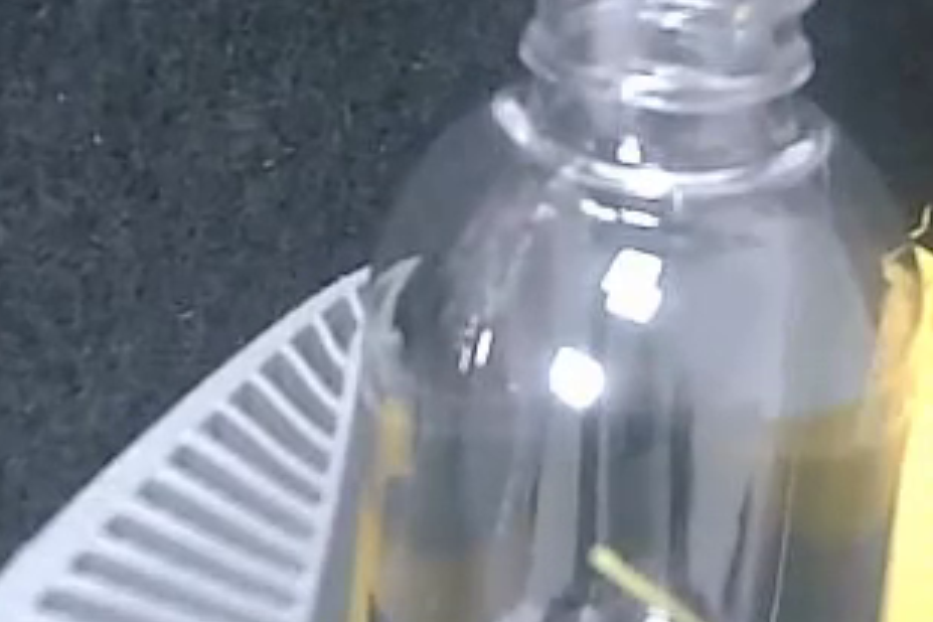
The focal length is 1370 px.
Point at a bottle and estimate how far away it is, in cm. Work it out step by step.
Position in the image: (641, 309)
Endpoints: (366, 353), (904, 353)
Span in pixels = 904 - 366 = 538 px
Real span ≈ 4.1 cm
Distance = focal length × real span / span in pixels = 1370 × 4.1 / 538 = 10.4 cm
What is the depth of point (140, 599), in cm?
8.8
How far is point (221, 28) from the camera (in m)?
0.143
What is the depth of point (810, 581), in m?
0.097
